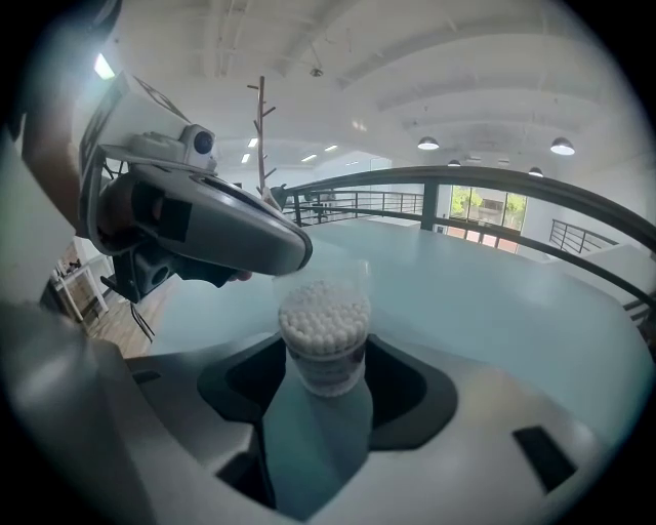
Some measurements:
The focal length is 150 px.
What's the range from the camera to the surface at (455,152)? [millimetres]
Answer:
3782
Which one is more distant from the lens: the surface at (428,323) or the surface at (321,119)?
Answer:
surface at (321,119)
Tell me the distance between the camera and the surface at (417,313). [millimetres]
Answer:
178
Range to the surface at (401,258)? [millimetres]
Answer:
339
